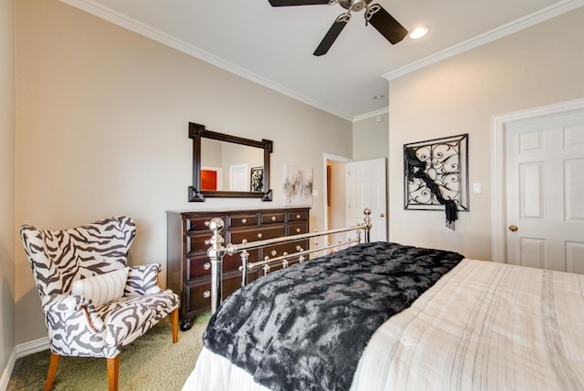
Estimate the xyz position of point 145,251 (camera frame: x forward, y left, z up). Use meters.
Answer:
(2.41, 1.47, -0.55)

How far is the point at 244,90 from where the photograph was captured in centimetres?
331

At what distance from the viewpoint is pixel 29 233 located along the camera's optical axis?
1527 millimetres

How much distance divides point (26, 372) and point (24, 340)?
0.30 m

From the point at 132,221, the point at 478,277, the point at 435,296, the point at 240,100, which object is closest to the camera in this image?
the point at 435,296

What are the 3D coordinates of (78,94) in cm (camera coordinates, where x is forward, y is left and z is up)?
(210, 187, 88)

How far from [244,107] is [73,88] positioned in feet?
5.76

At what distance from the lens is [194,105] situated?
9.21ft

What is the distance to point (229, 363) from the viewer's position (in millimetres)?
1111

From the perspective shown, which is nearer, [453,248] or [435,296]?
[435,296]

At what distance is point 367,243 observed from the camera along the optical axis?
214cm

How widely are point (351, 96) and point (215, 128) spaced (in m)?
2.39

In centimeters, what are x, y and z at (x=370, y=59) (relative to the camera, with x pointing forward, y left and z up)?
(302, -99, 171)

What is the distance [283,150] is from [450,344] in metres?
3.33

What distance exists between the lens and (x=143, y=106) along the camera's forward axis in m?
2.44

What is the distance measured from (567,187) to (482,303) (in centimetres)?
219

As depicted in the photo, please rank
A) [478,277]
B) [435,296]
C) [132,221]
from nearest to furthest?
1. [435,296]
2. [478,277]
3. [132,221]

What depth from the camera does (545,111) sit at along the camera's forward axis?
7.57 ft

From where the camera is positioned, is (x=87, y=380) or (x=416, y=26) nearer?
(x=87, y=380)

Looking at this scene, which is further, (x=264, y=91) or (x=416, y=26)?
(x=264, y=91)

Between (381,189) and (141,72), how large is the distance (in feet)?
12.9

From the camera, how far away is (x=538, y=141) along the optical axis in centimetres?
240

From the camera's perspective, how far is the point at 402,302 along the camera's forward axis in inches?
39.9
